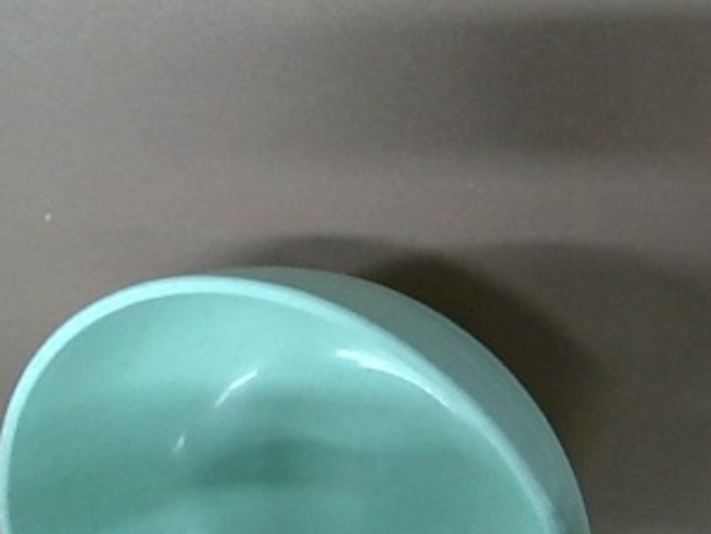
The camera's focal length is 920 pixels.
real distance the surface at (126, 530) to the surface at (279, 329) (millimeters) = 64
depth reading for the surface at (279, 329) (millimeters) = 214
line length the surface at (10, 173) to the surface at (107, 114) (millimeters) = 38
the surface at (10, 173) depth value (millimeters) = 258
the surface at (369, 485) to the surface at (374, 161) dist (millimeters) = 78
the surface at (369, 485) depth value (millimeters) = 224
